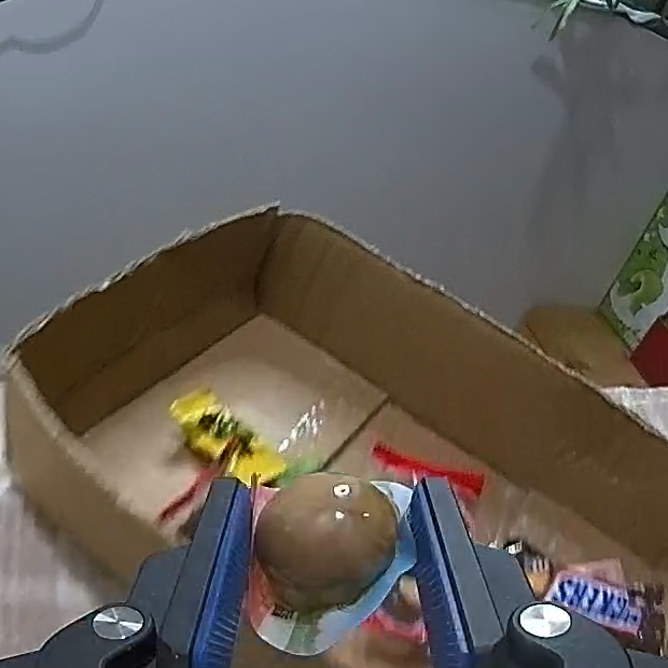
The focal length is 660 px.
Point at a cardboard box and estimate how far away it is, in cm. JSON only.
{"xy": [275, 312], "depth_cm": 33.4}
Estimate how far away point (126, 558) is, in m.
0.188
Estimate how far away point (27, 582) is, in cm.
19.8
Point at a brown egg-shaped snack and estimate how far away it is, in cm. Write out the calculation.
Position in the image: (329, 531)
Edges: (276, 594), (369, 484)
Apparent span = √((369 - 276)² + (594 - 484)²) = 144 px
Real span ≈ 2.6 cm
Distance from the camera = focal length × real span / apparent span = 660 × 2.6 / 144 = 11.9 cm
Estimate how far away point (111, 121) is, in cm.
59.1
